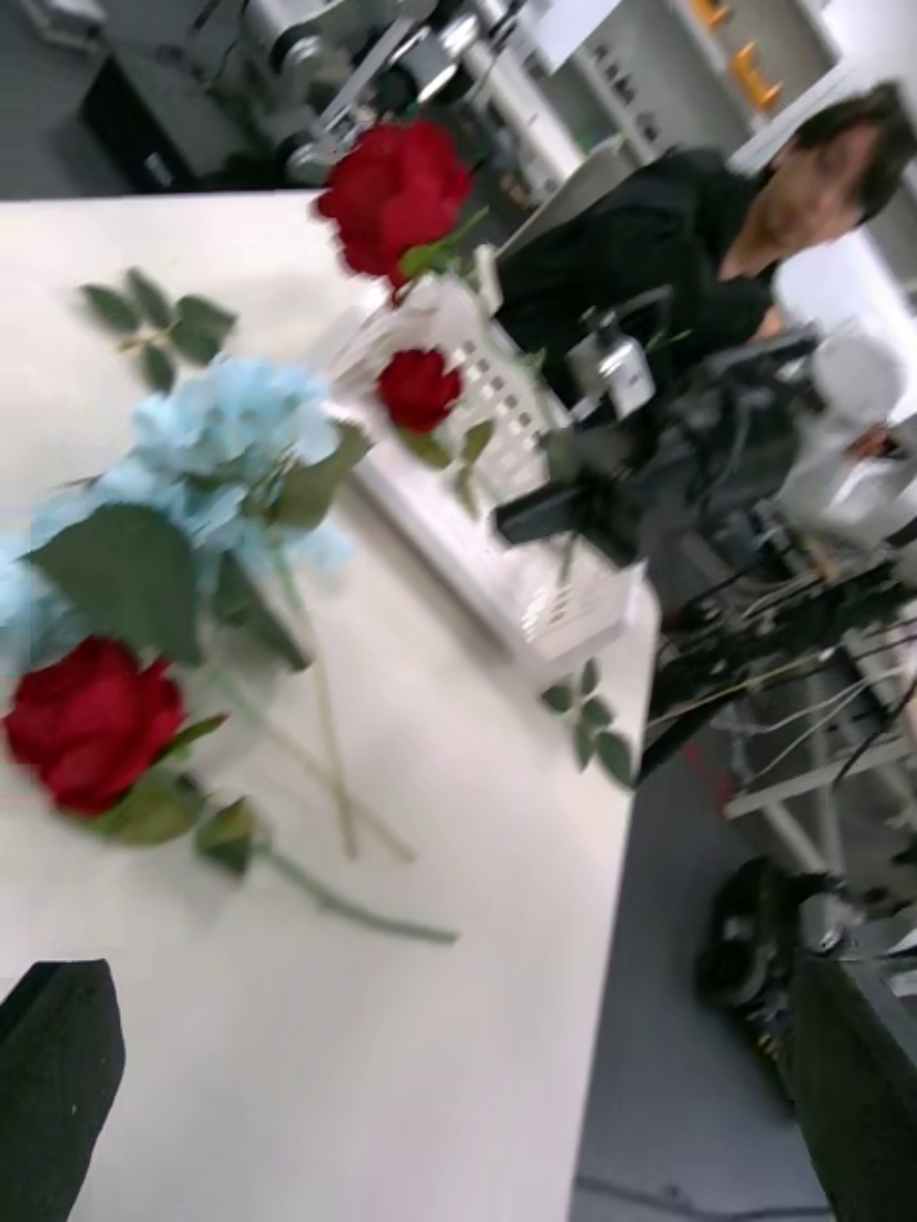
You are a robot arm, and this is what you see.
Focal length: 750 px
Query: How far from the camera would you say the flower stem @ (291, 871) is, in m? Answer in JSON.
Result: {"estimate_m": 0.431}
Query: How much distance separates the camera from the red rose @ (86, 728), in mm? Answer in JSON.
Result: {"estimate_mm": 324}
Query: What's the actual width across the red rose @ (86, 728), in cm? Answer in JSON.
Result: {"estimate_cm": 6.7}
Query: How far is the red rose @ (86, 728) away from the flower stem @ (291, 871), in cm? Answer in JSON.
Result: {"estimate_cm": 16.0}
